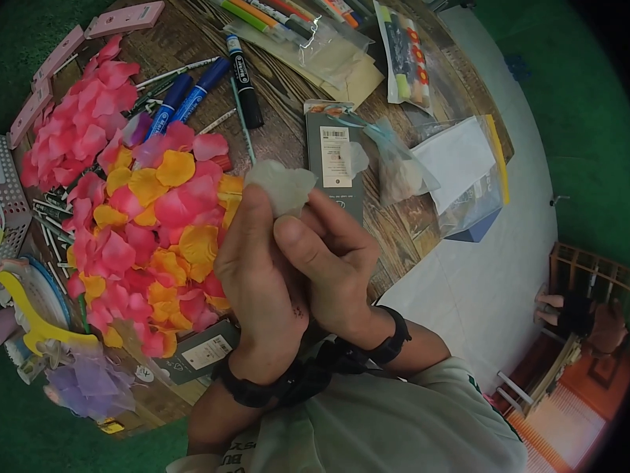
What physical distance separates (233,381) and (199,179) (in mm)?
210

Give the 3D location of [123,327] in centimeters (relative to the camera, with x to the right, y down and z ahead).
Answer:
(-28.7, 13.9, 26.5)

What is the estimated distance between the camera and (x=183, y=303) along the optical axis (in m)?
0.240

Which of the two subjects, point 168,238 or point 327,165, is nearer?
point 168,238

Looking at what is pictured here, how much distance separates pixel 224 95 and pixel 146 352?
37.6cm

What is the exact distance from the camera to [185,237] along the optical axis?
0.746ft

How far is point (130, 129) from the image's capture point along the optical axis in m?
0.207

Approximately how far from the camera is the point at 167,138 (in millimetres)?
224

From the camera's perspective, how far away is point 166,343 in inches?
10.56

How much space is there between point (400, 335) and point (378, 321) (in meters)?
0.040

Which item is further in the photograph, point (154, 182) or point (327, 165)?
point (327, 165)

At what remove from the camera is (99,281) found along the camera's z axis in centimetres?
21.8

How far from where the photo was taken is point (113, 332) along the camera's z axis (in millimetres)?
256

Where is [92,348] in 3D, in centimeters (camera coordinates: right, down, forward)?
(-34.4, 17.8, 22.9)

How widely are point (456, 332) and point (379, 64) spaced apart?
70.49 inches

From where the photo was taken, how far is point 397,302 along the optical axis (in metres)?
1.247

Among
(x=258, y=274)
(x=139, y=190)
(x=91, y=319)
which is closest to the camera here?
(x=258, y=274)

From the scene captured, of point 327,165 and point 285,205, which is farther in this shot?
point 327,165

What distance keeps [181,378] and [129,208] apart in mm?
262

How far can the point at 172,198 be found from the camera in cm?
22.3

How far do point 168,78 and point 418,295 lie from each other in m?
1.424

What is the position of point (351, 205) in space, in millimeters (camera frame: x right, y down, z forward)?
(44, -37, 288)

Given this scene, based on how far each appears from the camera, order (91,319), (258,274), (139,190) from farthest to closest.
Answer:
(91,319) → (139,190) → (258,274)
